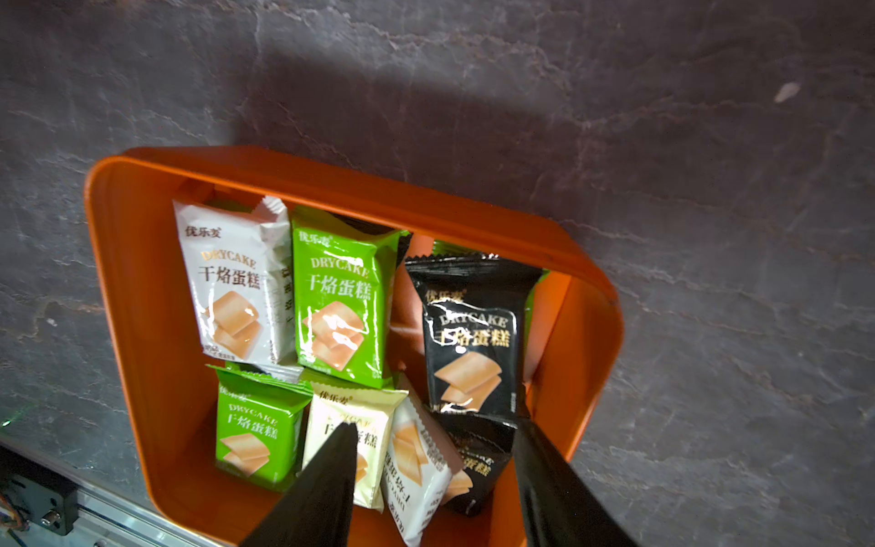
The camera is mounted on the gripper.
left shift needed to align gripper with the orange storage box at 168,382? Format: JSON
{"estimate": true}
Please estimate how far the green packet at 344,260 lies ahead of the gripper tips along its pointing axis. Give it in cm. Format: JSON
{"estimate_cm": 5.7}
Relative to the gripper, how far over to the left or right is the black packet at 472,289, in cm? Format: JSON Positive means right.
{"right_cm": 1.6}
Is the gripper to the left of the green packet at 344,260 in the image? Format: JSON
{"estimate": false}
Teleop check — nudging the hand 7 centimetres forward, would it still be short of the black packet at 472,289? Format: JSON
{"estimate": false}
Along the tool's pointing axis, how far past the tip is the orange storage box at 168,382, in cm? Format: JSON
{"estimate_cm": 5.2}
